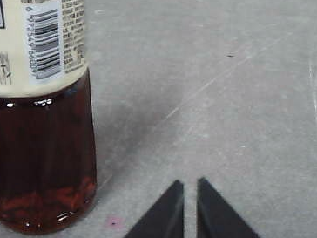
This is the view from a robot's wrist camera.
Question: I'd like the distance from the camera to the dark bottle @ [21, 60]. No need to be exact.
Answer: Measured from the camera, the dark bottle @ [21, 60] is 0.18 metres away.

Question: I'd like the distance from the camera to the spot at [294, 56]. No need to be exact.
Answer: Measured from the camera, the spot at [294, 56] is 0.45 metres away.

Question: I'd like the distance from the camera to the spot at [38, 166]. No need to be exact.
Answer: Measured from the camera, the spot at [38, 166] is 0.22 metres away.

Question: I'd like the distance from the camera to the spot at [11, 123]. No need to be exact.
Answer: Measured from the camera, the spot at [11, 123] is 0.20 metres away.

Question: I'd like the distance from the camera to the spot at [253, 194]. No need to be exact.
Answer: Measured from the camera, the spot at [253, 194] is 0.28 metres away.

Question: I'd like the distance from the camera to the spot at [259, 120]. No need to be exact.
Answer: Measured from the camera, the spot at [259, 120] is 0.35 metres away.

